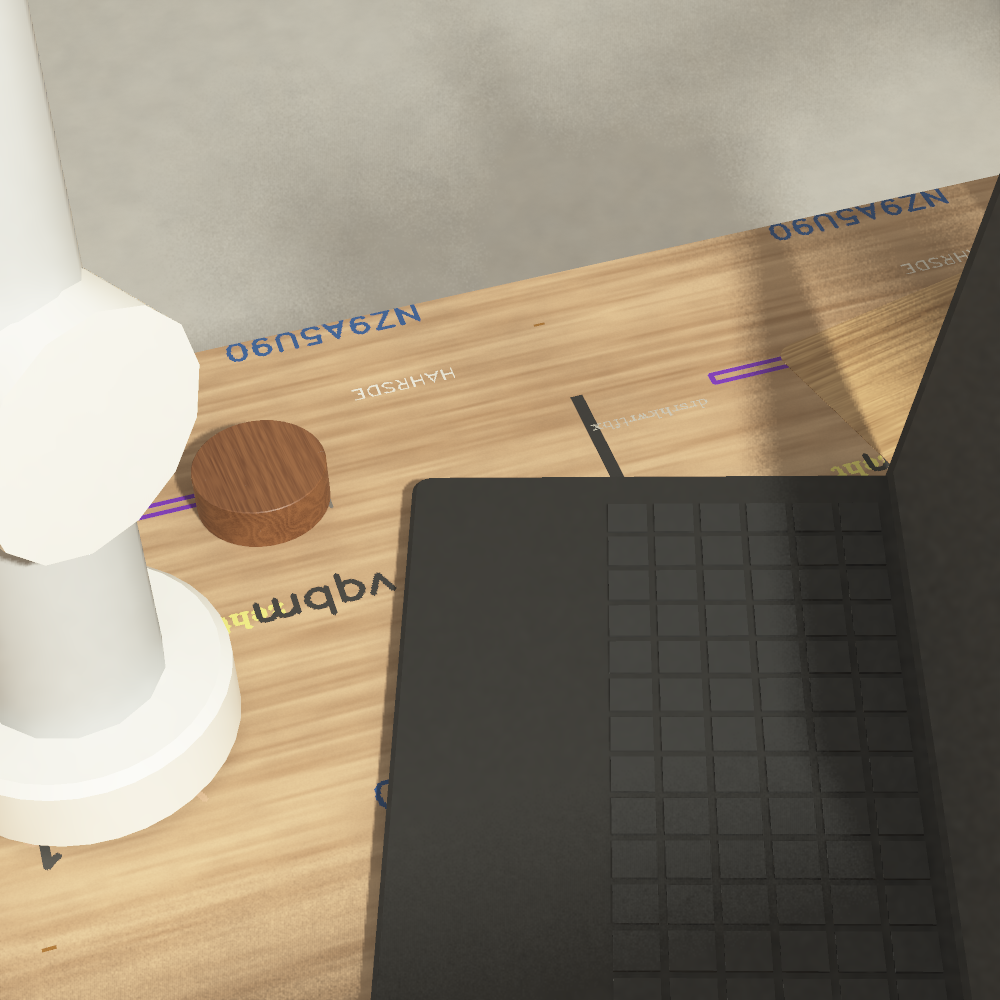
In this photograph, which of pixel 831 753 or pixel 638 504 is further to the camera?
pixel 638 504

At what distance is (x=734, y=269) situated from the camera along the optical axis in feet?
3.32

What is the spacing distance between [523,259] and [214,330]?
34.1cm

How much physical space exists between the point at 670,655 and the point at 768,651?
0.04 meters

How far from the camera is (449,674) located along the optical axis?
2.692ft

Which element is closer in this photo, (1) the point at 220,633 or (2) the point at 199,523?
(1) the point at 220,633

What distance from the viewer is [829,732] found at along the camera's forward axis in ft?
2.60

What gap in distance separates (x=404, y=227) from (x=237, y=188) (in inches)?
8.18

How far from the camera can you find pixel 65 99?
8.355ft

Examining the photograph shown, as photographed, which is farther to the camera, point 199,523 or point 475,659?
point 199,523

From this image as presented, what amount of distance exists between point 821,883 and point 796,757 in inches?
2.18

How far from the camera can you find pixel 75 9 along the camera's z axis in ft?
8.83

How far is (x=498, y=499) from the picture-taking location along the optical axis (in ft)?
2.91

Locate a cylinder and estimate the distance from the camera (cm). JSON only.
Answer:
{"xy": [261, 483], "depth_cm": 88.8}

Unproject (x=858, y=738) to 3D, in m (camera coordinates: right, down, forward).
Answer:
(0.133, 0.088, 0.790)

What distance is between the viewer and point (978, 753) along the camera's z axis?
72.5 centimetres

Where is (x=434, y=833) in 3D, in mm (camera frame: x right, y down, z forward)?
(-24, 120, 767)

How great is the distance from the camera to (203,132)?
2.49 meters
